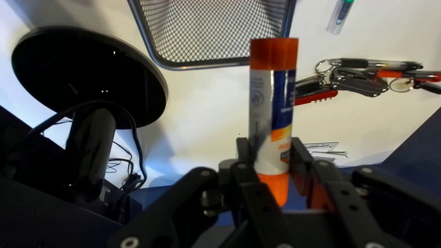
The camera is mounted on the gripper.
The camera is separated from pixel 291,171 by 160 mm.
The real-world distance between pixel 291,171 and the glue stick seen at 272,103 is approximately 50 mm.
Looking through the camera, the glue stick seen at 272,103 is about 137 mm away.
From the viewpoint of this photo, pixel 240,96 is 402 mm away.
